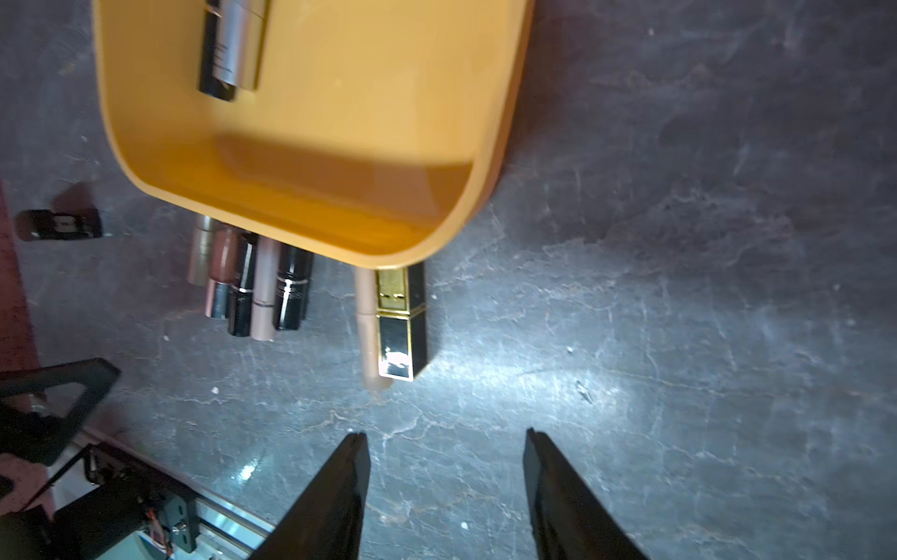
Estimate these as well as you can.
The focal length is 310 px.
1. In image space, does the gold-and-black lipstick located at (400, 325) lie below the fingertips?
no
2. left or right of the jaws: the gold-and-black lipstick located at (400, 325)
left
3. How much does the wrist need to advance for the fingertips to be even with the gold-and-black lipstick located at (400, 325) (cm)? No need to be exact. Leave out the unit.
9
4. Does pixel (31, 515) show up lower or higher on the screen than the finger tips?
lower
